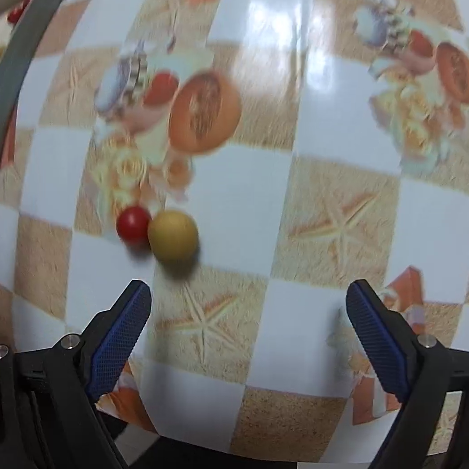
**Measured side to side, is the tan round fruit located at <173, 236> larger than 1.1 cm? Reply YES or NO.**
YES

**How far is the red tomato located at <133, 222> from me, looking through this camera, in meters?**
0.128 m

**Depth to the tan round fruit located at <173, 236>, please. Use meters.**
0.121 m

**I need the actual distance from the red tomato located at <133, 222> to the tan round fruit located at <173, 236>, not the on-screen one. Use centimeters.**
2.5 cm

